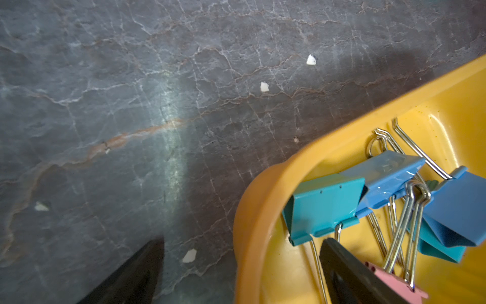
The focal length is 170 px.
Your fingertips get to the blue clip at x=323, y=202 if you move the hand 4.7 cm right, 1.8 cm up and 1.4 cm forward.
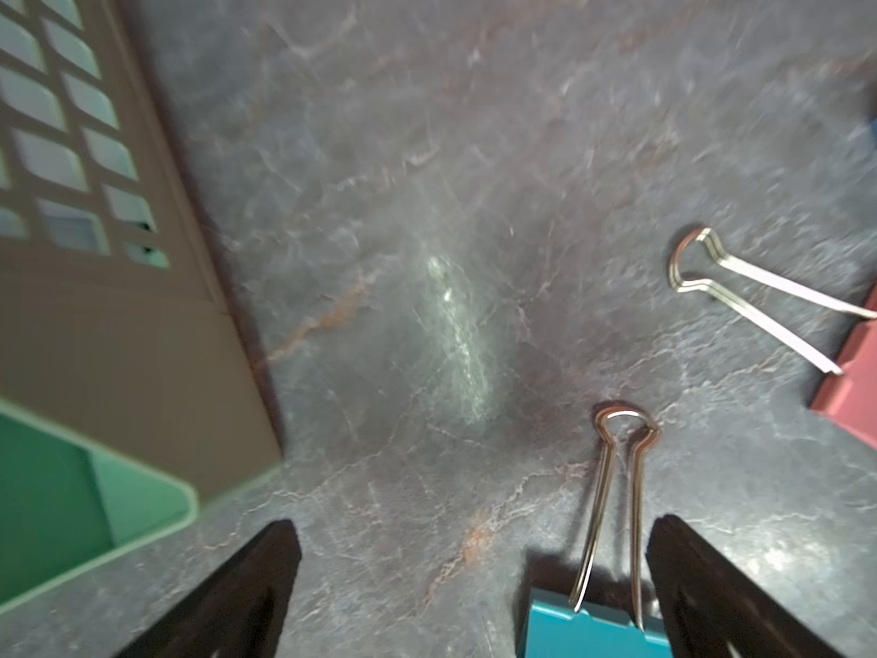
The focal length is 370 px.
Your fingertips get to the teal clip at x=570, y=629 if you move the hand 3.3 cm right, 5.5 cm down and 0.6 cm forward.
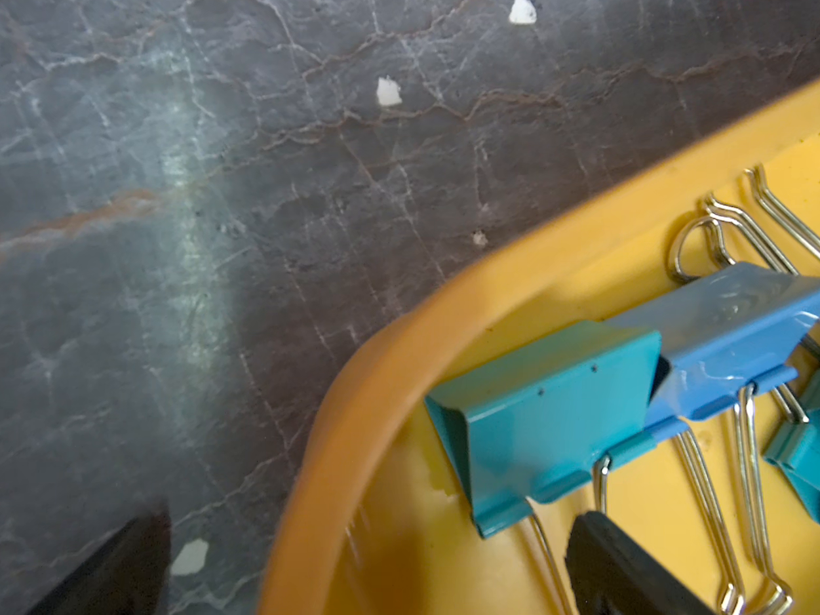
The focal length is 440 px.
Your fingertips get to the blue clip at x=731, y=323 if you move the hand 8.7 cm right, 3.3 cm up and 2.7 cm forward.
